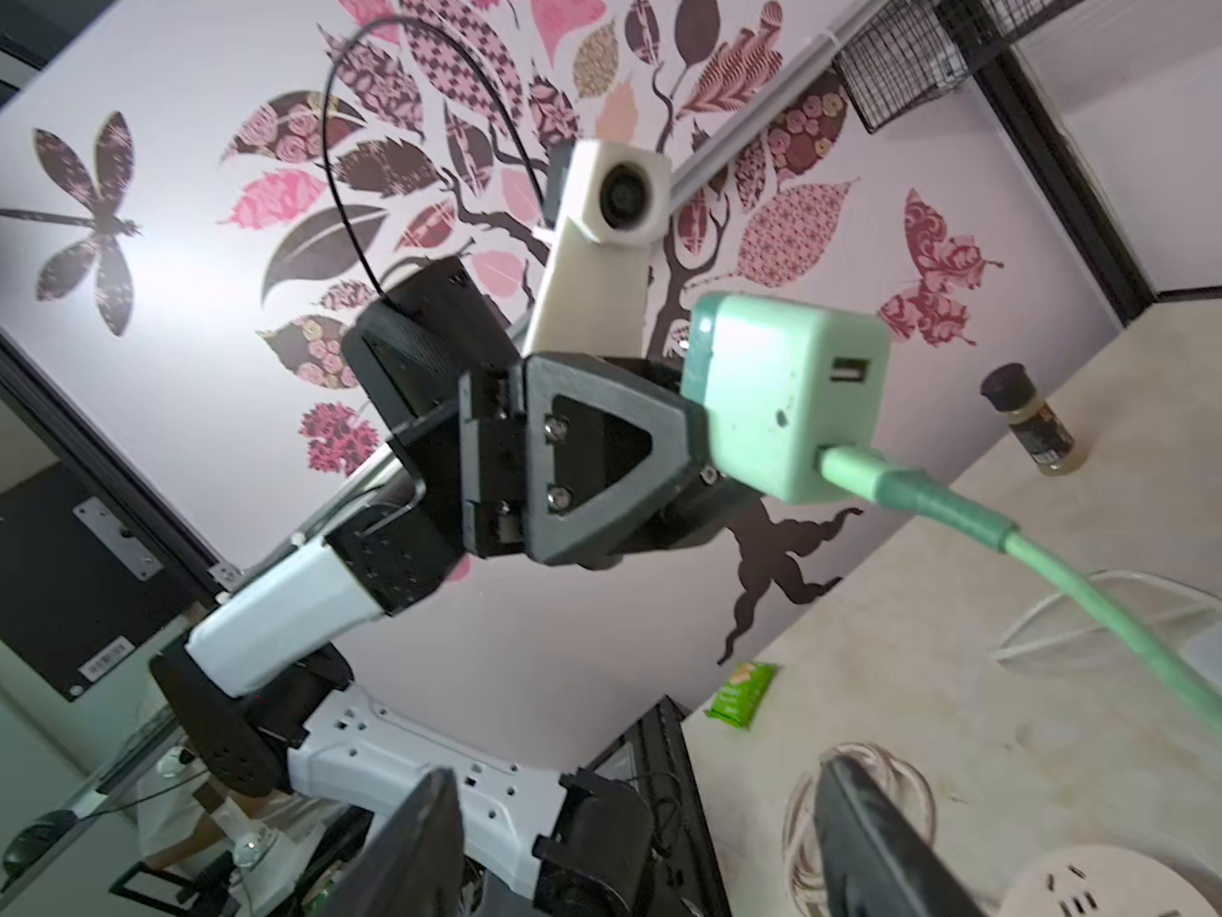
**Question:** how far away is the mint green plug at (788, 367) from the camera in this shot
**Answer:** 13.2 cm

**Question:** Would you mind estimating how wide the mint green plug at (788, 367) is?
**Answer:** 4.9 cm

